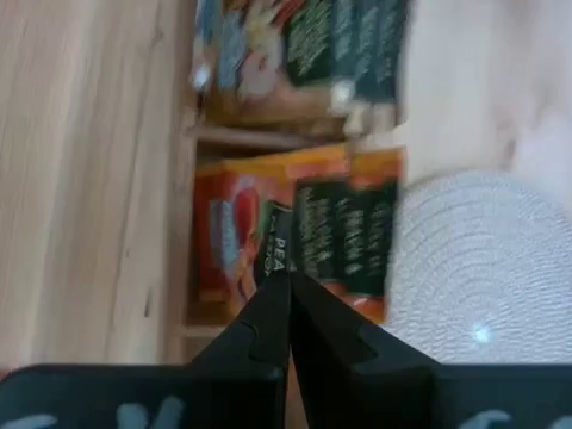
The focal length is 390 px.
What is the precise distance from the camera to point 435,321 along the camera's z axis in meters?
0.236

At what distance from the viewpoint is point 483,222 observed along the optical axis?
24.6 centimetres

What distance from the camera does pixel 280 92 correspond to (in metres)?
0.151

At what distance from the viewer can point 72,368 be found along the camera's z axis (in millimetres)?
34

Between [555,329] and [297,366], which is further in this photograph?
[555,329]

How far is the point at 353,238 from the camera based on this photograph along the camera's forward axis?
0.499 feet

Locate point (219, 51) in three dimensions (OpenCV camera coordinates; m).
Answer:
(-0.028, -0.069, 0.162)

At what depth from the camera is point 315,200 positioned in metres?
0.154

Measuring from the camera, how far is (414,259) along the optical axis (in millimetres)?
230

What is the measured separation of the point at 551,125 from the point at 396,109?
0.595 ft

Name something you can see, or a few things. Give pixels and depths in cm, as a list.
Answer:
- orange sachet (333,240): 15.4 cm

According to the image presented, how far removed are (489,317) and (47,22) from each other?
0.290 metres

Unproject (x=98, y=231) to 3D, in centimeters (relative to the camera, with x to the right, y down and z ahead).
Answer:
(-9.0, 0.8, 17.7)

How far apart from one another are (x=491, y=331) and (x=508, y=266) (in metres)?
0.042

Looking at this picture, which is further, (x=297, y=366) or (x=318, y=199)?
(x=318, y=199)

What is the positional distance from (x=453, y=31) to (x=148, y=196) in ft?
0.670

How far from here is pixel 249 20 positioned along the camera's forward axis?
0.158m

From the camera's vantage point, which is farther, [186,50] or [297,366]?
[186,50]
